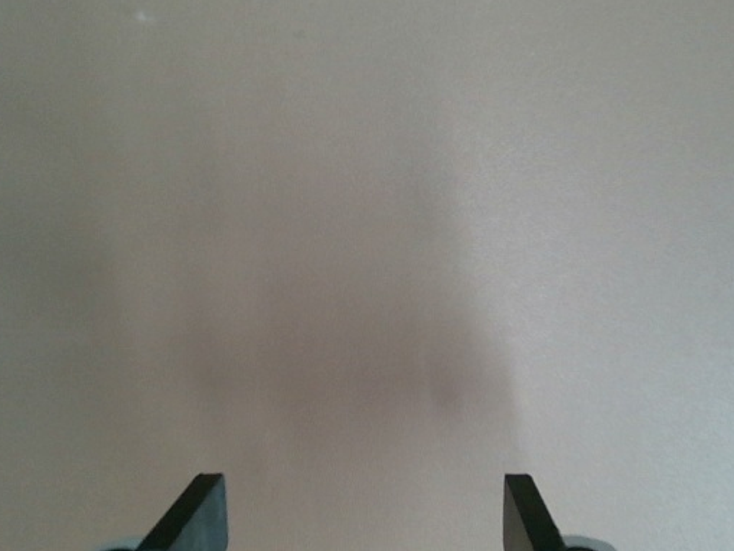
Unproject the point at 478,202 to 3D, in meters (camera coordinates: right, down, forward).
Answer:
(0.042, -0.027, 0.209)

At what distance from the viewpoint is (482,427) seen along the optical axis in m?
0.21

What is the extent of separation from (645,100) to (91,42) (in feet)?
0.69

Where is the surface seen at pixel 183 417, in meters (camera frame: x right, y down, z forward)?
(-0.072, 0.056, 0.223)

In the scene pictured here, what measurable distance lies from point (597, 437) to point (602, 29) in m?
0.15

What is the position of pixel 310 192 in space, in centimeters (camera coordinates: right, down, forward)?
(-2.1, -3.2, 21.5)

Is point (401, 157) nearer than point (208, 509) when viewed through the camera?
No

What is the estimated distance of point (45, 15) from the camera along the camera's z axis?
22.2 cm

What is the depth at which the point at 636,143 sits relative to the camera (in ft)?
0.66

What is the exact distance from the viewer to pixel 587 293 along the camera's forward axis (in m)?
0.21

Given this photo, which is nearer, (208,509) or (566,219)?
(208,509)

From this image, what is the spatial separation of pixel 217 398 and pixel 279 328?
0.122 ft

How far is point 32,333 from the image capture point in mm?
227

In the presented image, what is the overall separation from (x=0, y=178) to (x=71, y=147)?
0.03 m

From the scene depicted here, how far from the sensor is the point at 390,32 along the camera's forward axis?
0.689 feet

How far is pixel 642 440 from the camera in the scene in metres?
0.20

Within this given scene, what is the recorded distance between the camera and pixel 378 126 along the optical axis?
0.694 feet

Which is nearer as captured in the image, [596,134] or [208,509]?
[208,509]

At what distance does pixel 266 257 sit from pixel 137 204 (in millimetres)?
54

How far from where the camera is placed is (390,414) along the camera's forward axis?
21.5cm

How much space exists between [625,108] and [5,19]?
9.43 inches
